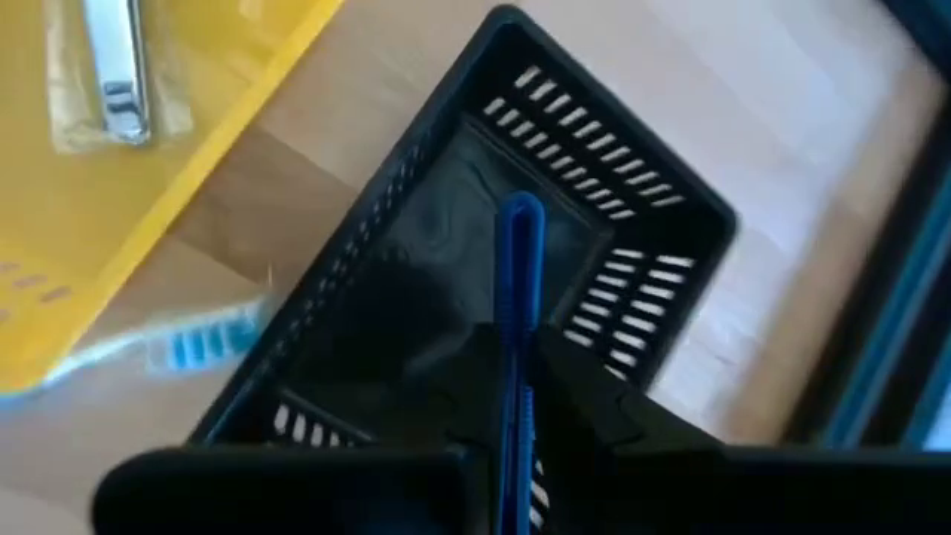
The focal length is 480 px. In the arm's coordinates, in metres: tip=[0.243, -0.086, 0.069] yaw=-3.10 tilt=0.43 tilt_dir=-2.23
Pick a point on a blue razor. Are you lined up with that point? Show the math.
Blue razor: pixel (519, 283)
Going straight down, the gripper lands at: (441, 305)
Error right in the image ≈ -0.004 m
Error up in the image ≈ 0.015 m
Image right, in the arm's axes = (cos(yaw), sin(yaw)) = (cos(-3.10), sin(-3.10)) = (-0.999, -0.042)
Image up, in the arm's axes = (-sin(yaw), cos(yaw)) = (0.042, -0.999)
Move = error right × image right + error up × image up = -0.004 × (-0.999, -0.042) + 0.015 × (0.042, -0.999) = (0.005, -0.015) m
Goal = tip + move = (0.243, -0.086) + (0.005, -0.015) = (0.248, -0.101) m
Distance to move = √(0.005² + (-0.015)²) = 0.016 m
Lined up (within 0.02 m)? 0.016 < 0.02, so yes
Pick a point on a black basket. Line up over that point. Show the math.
Black basket: pixel (624, 223)
Going straight down, the gripper lands at: (441, 305)
Error right in the image ≈ 0.075 m
Error up in the image ≈ 0.032 m
Image right, in the arm's axes = (cos(yaw), sin(yaw)) = (cos(-3.10), sin(-3.10)) = (-0.999, -0.042)
Image up, in the arm's axes = (-sin(yaw), cos(yaw)) = (0.042, -0.999)
Move = error right × image right + error up × image up = 0.075 × (-0.999, -0.042) + 0.032 × (0.042, -0.999) = (-0.074, -0.035) m
Goal = tip + move = (0.243, -0.086) + (-0.074, -0.035) = (0.169, -0.121) m
Distance to move = √((-0.074)² + (-0.035)²) = 0.082 m
Lined up to begin with (within 0.02 m)? 0.082 ≥ 0.02, so no
